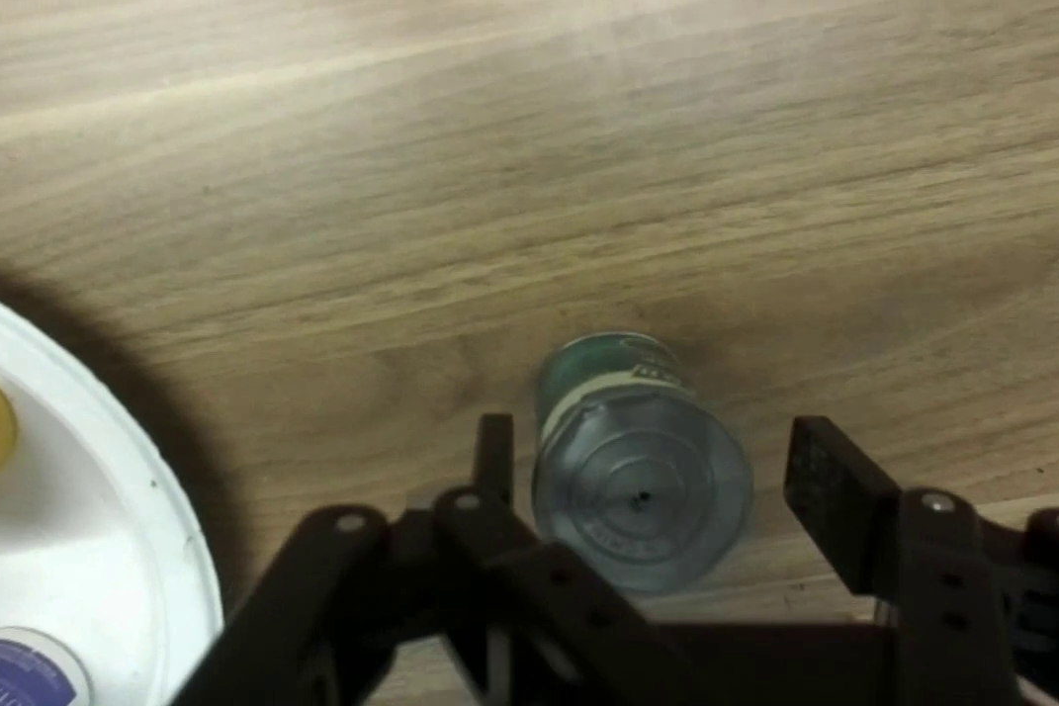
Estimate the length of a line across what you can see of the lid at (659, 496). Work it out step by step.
Physical size ≈ 4.4 cm
Opposite edges: (561, 425), (728, 546)
Size in the image = √((728 − 561)² + (546 − 425)²) = 206 px
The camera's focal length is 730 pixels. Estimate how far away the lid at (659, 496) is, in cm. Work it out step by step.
Distance = focal length × physical size / size in the image = 730 × 4.4 / 206 = 15.6 cm
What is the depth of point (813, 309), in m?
0.203
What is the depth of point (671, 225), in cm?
19.9
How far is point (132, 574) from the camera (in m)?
0.228
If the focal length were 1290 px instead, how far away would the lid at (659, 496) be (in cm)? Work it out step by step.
Distance = focal length × physical size / size in the image = 1290 × 4.4 / 206 = 27.6 cm
